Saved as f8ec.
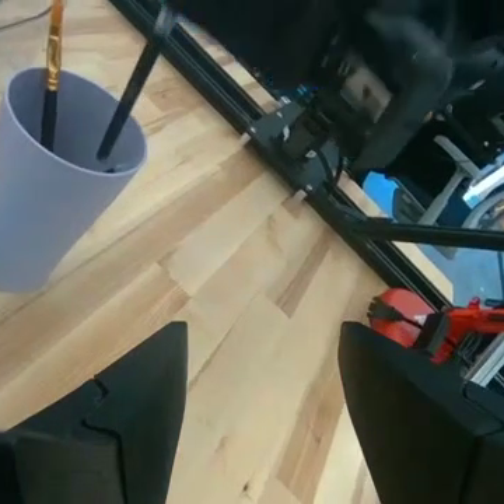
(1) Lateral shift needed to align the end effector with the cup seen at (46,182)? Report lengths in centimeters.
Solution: 10.1 cm to the left
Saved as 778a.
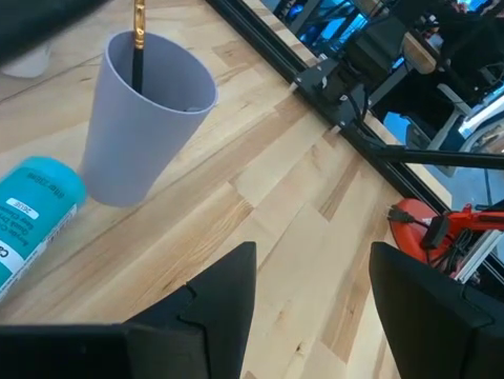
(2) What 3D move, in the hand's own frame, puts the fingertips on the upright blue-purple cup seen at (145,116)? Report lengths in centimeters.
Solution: 10.1 cm to the left, 2.8 cm up, 12.1 cm forward
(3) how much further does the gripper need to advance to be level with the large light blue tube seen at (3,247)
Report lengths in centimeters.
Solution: 7.3 cm
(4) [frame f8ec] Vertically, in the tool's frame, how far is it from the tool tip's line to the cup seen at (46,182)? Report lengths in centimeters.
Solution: 1.3 cm up
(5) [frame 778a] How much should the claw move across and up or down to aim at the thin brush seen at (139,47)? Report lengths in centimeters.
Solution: 11.6 cm to the left, 7.0 cm up
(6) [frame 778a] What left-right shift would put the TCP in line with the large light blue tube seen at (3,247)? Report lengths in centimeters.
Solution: 17.3 cm to the left
